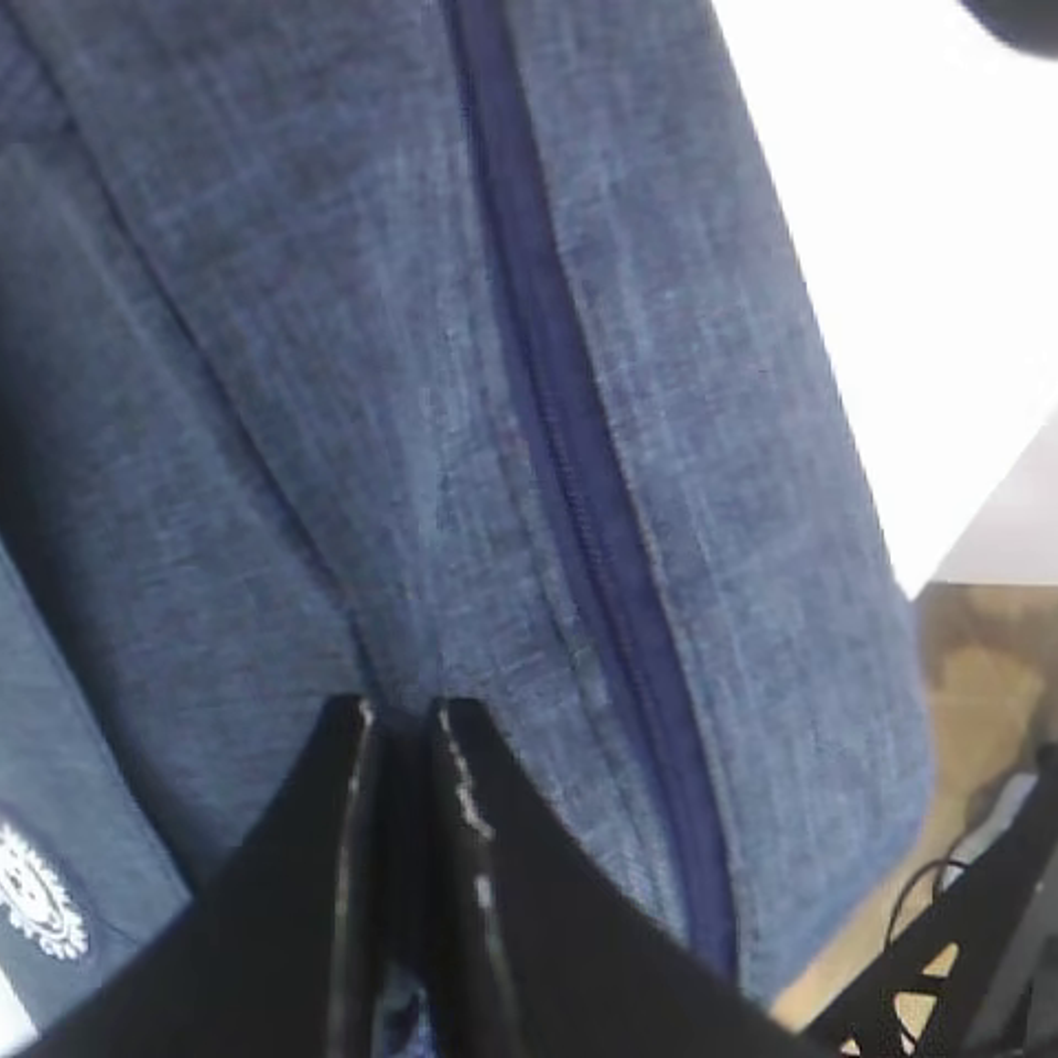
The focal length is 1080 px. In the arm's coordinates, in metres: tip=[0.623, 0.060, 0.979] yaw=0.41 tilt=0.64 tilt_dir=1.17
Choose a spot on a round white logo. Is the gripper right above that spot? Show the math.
Round white logo: pixel (23, 884)
Where the gripper would land: (404, 778)
Error right in the picture: about -0.023 m
Error up in the picture: about -0.033 m
Picture right, in the arm's axes = (cos(yaw), sin(yaw)) = (cos(0.41), sin(0.41)) = (0.917, 0.399)
Picture up, in the arm's axes = (-sin(yaw), cos(yaw)) = (-0.399, 0.917)
Move = error right * picture right + error up * picture up = -0.023 * (0.917, 0.399) + (-0.033) * (-0.399, 0.917) = (-0.008, -0.039) m
Goal = tip + move = (0.623, 0.060) + (-0.008, -0.039) = (0.615, 0.021) m
Length of the move = sqrt((-0.008)^2 + (-0.039)^2) = 0.040 m
Lined up (within 0.02 m)? 0.040 >= 0.02, so no
